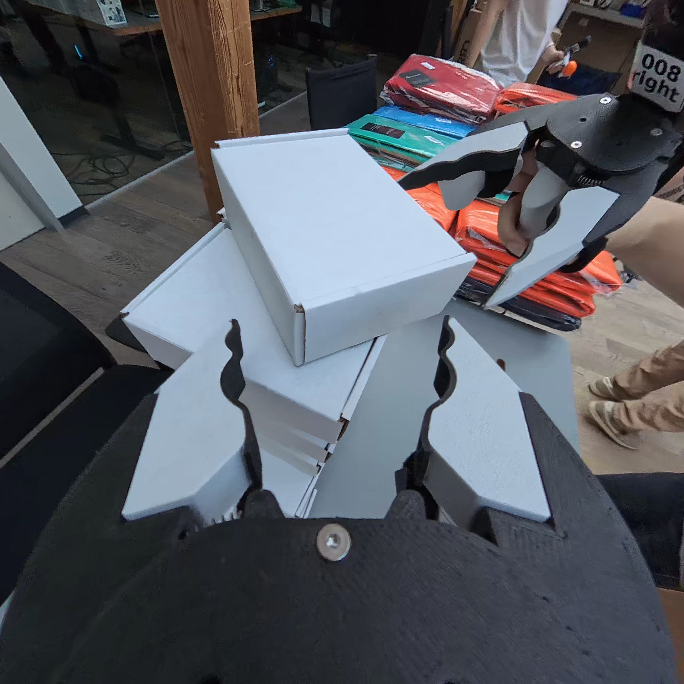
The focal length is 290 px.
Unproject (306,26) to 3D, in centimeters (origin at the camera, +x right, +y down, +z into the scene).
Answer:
(-48.6, -428.8, 389.6)

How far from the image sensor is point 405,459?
51.5cm

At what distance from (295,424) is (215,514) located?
0.411 feet

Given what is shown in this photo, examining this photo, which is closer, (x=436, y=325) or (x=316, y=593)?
(x=316, y=593)

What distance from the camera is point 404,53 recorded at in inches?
193.41

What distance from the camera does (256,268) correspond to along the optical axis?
6.94 inches

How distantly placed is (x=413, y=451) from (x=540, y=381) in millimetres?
366

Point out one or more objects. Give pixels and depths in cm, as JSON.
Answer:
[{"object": "closed white box", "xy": [333, 237], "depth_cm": 15.3}]

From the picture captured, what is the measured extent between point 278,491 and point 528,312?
668mm

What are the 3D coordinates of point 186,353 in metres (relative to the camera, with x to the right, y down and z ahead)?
(-0.093, 0.007, 0.171)

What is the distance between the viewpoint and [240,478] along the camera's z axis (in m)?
0.071

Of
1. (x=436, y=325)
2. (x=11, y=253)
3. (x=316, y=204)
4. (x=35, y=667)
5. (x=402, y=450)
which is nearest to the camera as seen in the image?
(x=35, y=667)

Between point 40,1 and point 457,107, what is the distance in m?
2.508

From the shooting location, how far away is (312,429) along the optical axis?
0.600ft

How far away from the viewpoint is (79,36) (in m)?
3.040

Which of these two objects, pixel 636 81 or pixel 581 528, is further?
pixel 636 81

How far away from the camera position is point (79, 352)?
0.638 metres

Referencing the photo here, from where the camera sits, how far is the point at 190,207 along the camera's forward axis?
2.010 metres
